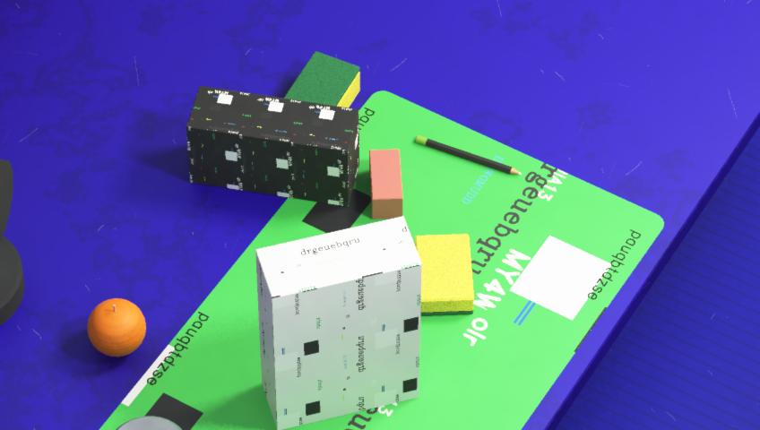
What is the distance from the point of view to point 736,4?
11.376ft

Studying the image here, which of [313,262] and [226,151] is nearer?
[313,262]

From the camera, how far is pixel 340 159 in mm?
3211

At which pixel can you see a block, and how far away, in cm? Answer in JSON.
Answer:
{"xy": [385, 184], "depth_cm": 324.7}

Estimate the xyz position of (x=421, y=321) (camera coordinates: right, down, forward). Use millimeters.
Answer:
(44, 113, 3173)

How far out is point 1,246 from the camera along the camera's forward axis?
125.67 inches

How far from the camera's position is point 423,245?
126.04 inches

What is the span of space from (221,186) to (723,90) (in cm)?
58.3

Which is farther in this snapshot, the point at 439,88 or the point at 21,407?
the point at 439,88

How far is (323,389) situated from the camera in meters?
3.05

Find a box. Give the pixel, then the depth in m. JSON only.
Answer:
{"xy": [273, 145], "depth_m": 3.216}

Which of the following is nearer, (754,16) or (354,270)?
(354,270)

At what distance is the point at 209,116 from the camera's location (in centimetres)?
323.0

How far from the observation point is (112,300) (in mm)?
3125

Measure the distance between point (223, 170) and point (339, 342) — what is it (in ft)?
1.14

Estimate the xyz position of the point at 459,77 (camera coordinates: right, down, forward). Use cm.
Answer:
(9.0, -15.7, 339.5)

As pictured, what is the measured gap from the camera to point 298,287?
2.92 meters

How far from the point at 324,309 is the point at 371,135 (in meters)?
0.43

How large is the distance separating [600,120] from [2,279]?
0.70 meters
